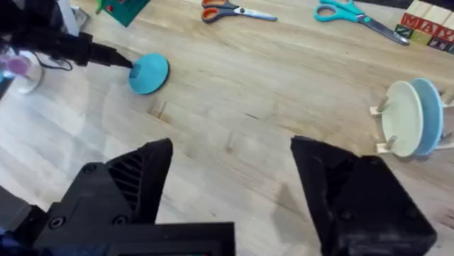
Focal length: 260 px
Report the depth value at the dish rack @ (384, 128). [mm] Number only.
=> 452
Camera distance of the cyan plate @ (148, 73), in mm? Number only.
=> 665
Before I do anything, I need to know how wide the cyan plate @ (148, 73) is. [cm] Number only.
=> 11.7
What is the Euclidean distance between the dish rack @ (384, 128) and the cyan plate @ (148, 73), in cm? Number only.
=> 54.0
